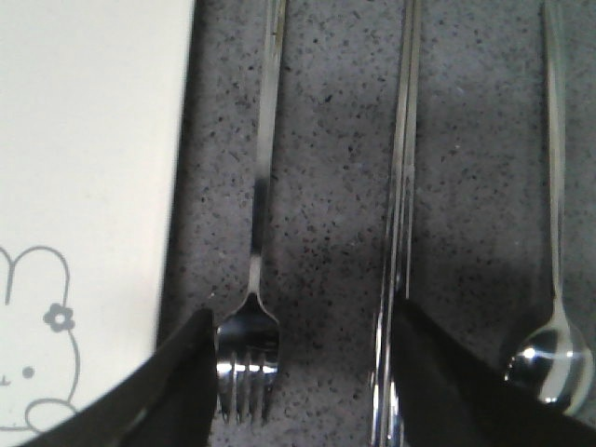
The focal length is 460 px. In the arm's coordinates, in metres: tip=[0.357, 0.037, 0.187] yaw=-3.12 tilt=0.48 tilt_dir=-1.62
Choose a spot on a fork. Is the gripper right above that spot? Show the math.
Fork: at (249, 331)
Spot straight below the gripper: (299, 311)
Gap right in the image ≈ -0.020 m
Gap up in the image ≈ -0.006 m
Image right, in the arm's axes = (cos(yaw), sin(yaw)) = (cos(-3.12), sin(-3.12)) = (-1.000, -0.022)
Image up, in the arm's axes = (-sin(yaw), cos(yaw)) = (0.022, -1.000)
Move = gap right × image right + gap up × image up = -0.020 × (-1.000, -0.022) + (-0.006) × (0.022, -1.000) = (0.020, 0.006) m
New position = tip + move = (0.357, 0.037) + (0.020, 0.006) = (0.377, 0.043) m
Length of the move = √(0.020² + 0.006²) = 0.021 m
Lined up (within 0.02 m)? 0.021 ≥ 0.02, so no
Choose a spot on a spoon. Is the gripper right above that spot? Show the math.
Spoon: at (551, 365)
Spot straight below the gripper: (299, 311)
Gap right in the image ≈ 0.102 m
Gap up in the image ≈ -0.023 m
Image right, in the arm's axes = (cos(yaw), sin(yaw)) = (cos(-3.12), sin(-3.12)) = (-1.000, -0.022)
Image up, in the arm's axes = (-sin(yaw), cos(yaw)) = (0.022, -1.000)
Move = gap right × image right + gap up × image up = 0.102 × (-1.000, -0.022) + (-0.023) × (0.022, -1.000) = (-0.103, 0.021) m
New position = tip + move = (0.357, 0.037) + (-0.103, 0.021) = (0.254, 0.058) m
Length of the move = √((-0.103)² + 0.021²) = 0.105 m
Lined up (within 0.02 m)? 0.105 ≥ 0.02, so no
